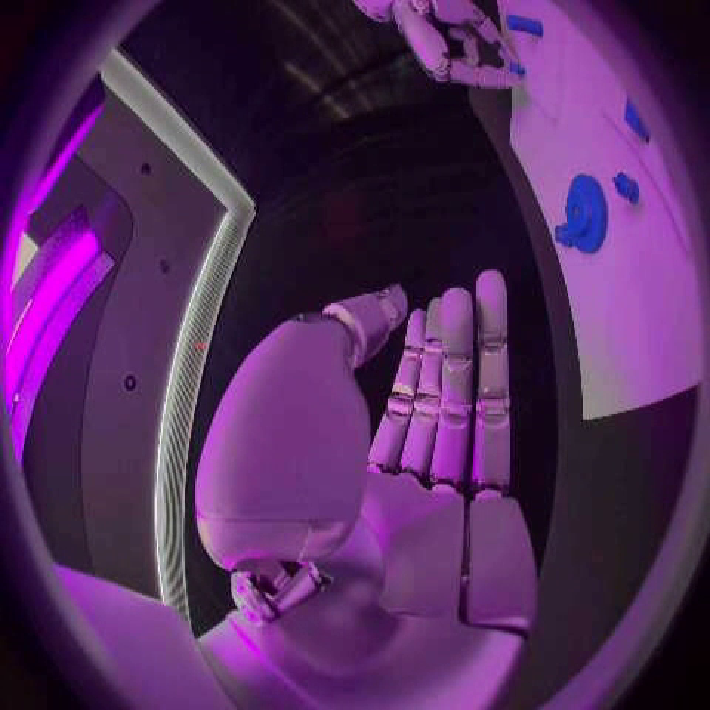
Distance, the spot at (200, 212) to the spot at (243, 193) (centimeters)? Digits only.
51.0
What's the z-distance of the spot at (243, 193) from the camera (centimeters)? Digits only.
168.1
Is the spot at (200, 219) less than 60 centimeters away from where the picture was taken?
No.
